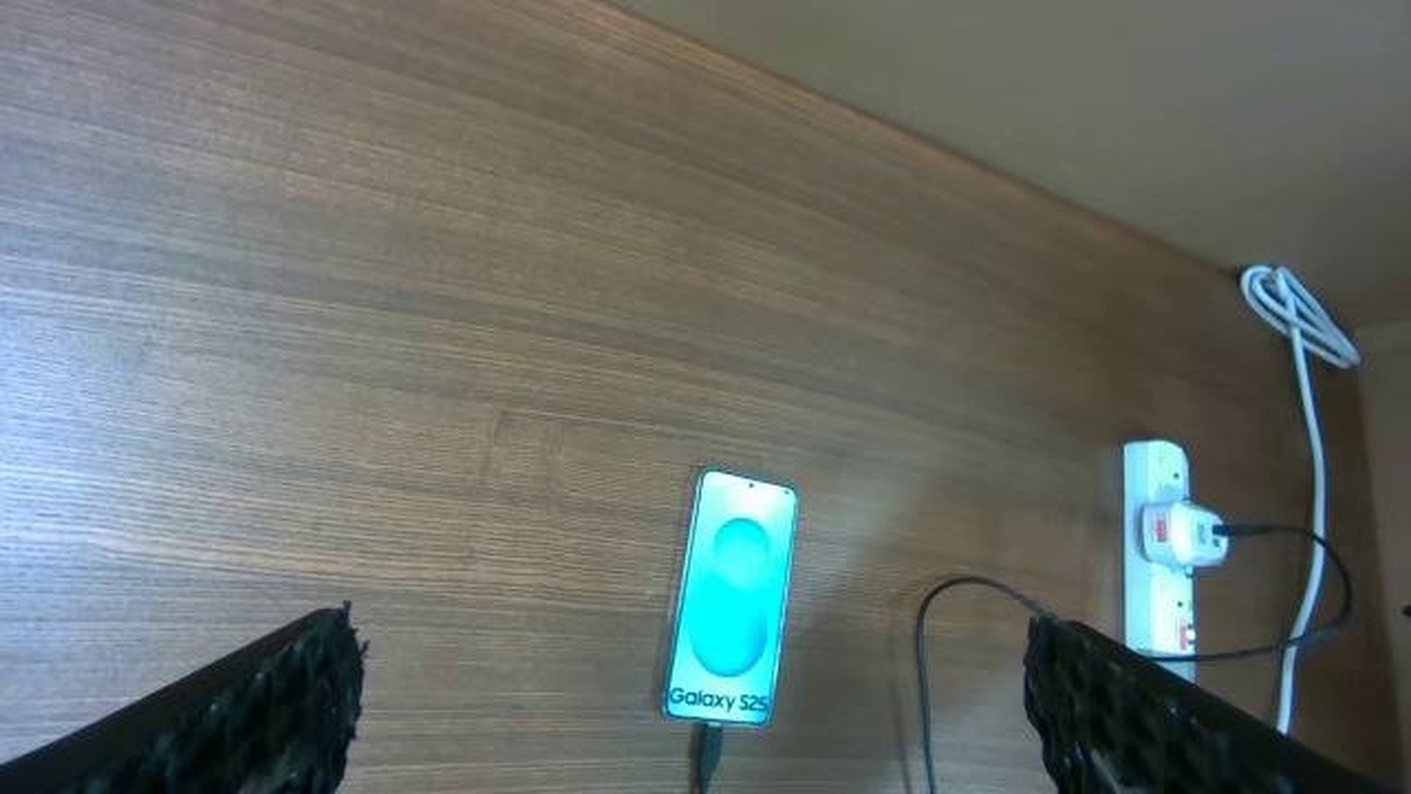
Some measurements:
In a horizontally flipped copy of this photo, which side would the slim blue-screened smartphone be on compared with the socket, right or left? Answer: Right.
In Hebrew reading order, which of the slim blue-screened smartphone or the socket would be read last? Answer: The slim blue-screened smartphone.
